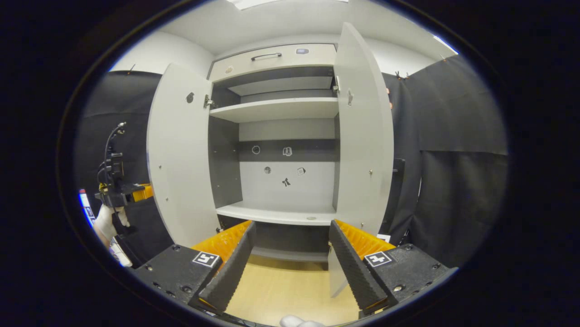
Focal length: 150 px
### Estimate the distance that separates pixel x=364, y=194 and pixel x=305, y=216.
a. 21.3 cm b. 35.8 cm
b. 35.8 cm

### What is the distance between the camera and pixel x=206, y=177?
a. 50.2 cm b. 107.5 cm
a. 50.2 cm

### Checking: how far is pixel x=321, y=205 from my camera right now?
a. 72.1 cm b. 43.5 cm
a. 72.1 cm

### In three-dimensional space, how far apart are pixel x=301, y=262 and pixel x=232, y=251?
a. 266.1 cm b. 137.8 cm c. 71.3 cm
c. 71.3 cm

### Checking: how far is pixel x=232, y=251 from my camera right now?
a. 18.1 cm b. 8.6 cm c. 4.1 cm d. 38.0 cm
b. 8.6 cm

### Where along the depth axis is pixel x=301, y=262, counting from the camera?
a. 34.8 cm b. 20.2 cm c. 59.9 cm
c. 59.9 cm

### Check whether the distance from the camera to pixel x=364, y=194 exceeds 30 cm.
a. No b. Yes
a. No

### What distance is there between pixel x=321, y=205 and pixel x=314, y=203?
a. 5.6 cm b. 8.3 cm
a. 5.6 cm

